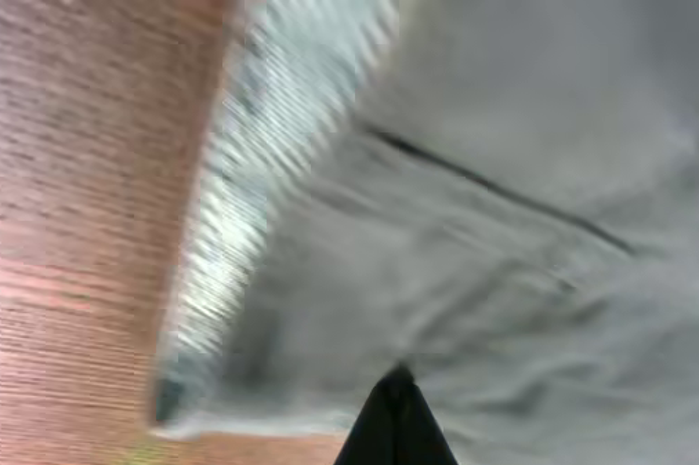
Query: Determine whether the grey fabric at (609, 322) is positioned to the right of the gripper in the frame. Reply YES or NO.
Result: YES
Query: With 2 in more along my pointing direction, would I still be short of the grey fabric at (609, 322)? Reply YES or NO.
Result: NO
